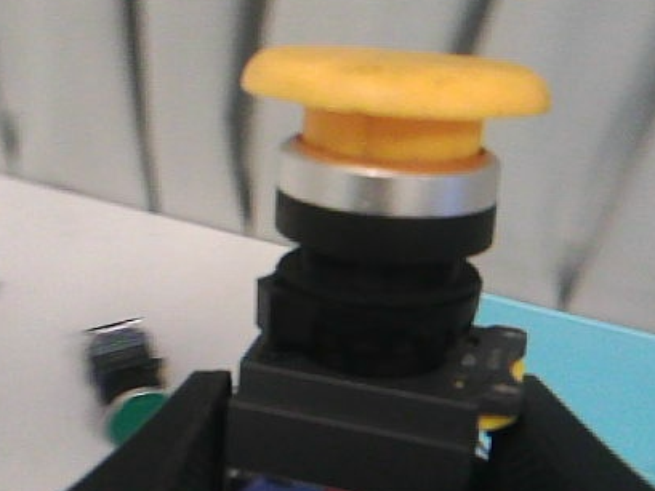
Prompt: Is point (396,362) less than 5 centimetres out from the lens?
(A) Yes
(B) No
Response: (B) No

Prompt: Find the real distance, not the image one, between point (466,163) and point (545,472).
(A) 3.9 centimetres
(B) 11.2 centimetres
(C) 6.6 centimetres
Response: (A) 3.9 centimetres

Prompt: I want to know how far point (466,163) is from the camera.
(A) 10.1 centimetres
(B) 18.9 centimetres
(C) 65.9 centimetres
(D) 35.3 centimetres
Response: (A) 10.1 centimetres

